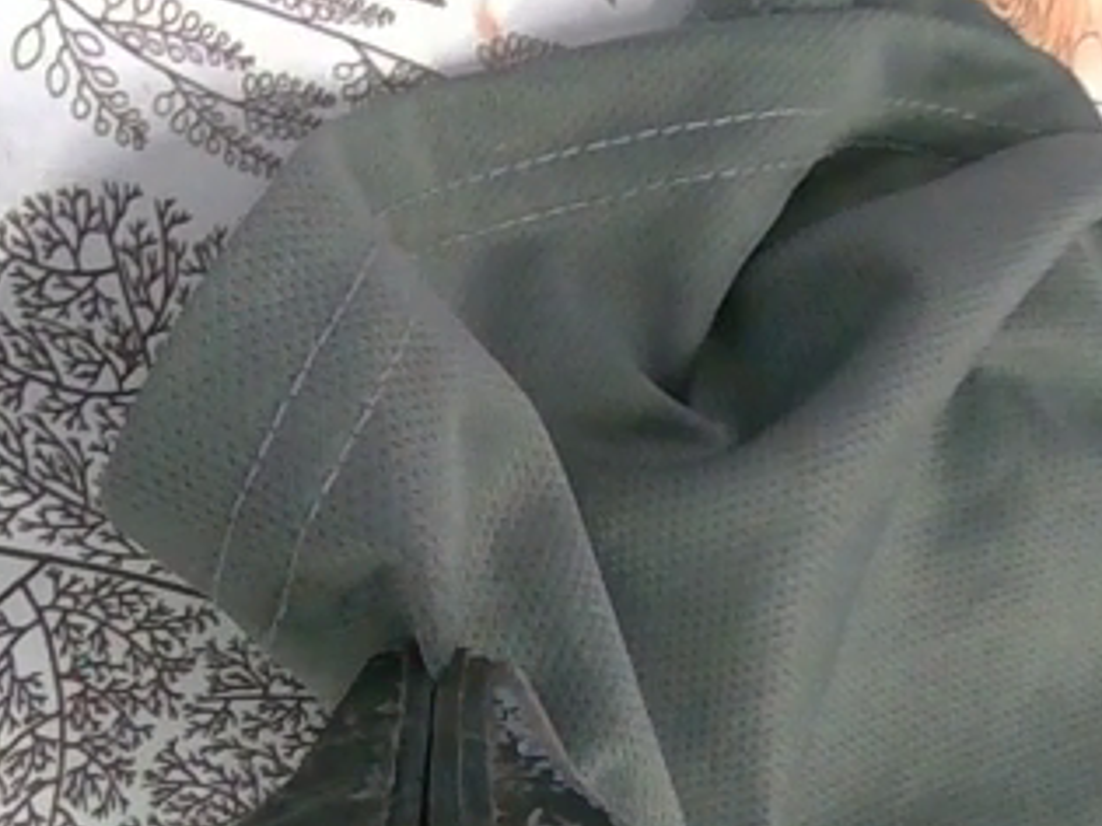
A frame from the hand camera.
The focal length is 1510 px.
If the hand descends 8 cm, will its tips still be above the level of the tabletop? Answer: no
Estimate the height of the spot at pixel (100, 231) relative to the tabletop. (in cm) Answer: about 0.0 cm
